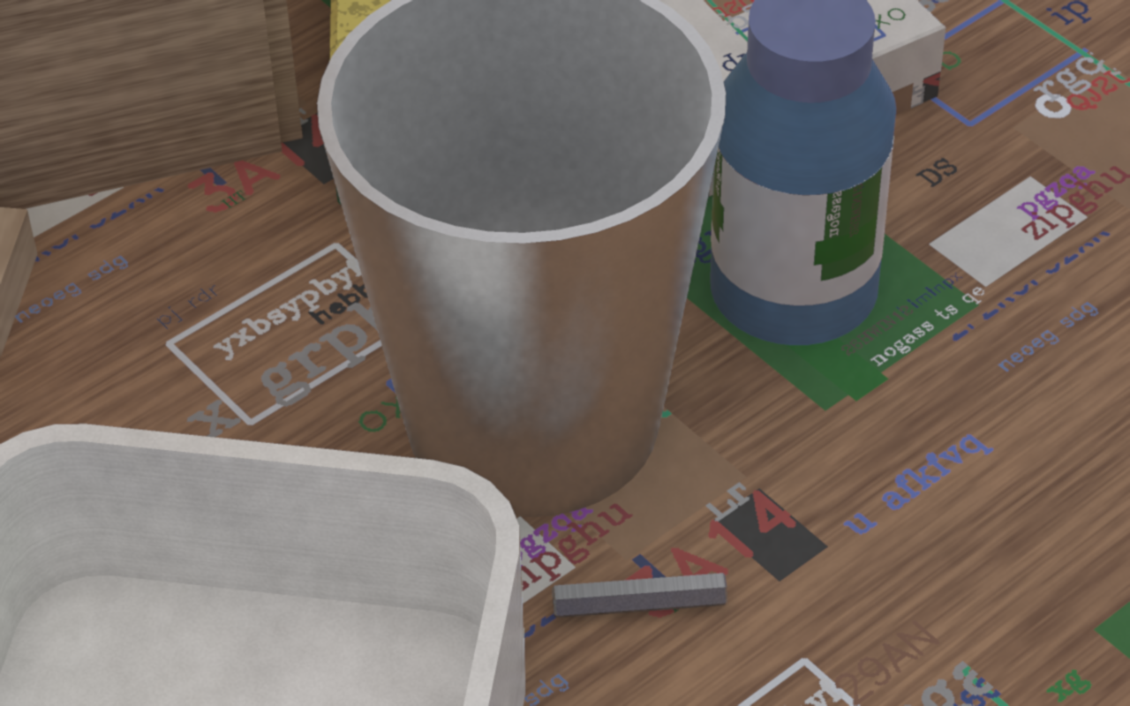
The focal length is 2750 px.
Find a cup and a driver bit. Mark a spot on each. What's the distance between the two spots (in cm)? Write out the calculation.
Cup: at (526, 152), depth ≈ 66.9 cm
Driver bit: at (639, 595), depth ≈ 64.2 cm
Difference in the image plane ≈ 10.9 cm
Depth difference = 66.9 − 64.2 = 2.7 cm
Total distance = √(difference in the image plane² + depth difference²) = √(10.9² + 2.7²) = 11.2 cm
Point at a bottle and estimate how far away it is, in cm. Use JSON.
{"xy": [802, 174], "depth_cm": 65.9}
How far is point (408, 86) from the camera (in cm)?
64.3
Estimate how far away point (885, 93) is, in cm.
66.6
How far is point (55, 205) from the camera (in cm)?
74.2
